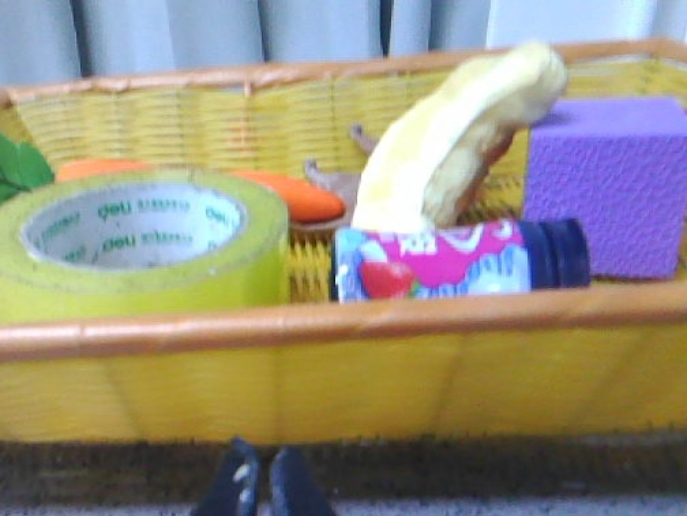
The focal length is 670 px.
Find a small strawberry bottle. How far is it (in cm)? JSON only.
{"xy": [506, 255], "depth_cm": 21.2}
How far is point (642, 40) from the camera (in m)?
0.380
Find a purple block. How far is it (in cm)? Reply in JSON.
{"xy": [607, 167], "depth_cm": 26.7}
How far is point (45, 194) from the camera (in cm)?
26.4
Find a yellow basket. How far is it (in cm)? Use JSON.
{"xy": [585, 361], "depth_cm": 16.3}
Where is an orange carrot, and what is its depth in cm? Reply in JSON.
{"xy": [312, 204], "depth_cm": 33.4}
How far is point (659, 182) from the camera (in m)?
0.263
